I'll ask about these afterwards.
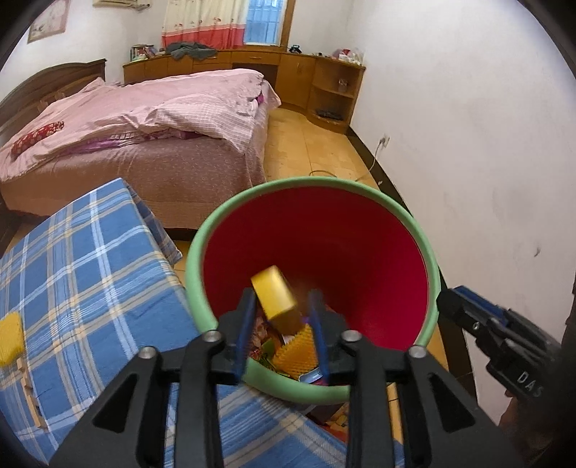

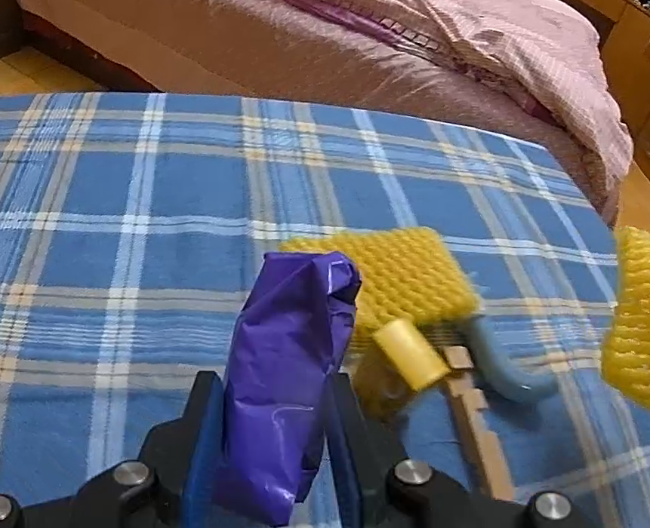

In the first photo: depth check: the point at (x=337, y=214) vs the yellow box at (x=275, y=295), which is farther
point at (x=337, y=214)
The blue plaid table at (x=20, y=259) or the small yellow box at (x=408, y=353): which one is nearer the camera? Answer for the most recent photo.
small yellow box
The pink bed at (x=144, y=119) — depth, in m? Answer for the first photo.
0.544
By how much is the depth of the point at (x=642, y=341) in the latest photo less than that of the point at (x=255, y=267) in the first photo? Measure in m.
0.139
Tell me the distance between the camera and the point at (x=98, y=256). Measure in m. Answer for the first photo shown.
0.176
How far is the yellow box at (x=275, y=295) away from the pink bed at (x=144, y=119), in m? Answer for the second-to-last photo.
0.756
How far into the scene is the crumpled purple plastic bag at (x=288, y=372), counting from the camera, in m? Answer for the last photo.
0.117
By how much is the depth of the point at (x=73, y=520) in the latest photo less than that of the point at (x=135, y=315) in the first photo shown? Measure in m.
0.087
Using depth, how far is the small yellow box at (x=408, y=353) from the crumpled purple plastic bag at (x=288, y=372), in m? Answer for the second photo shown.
0.054
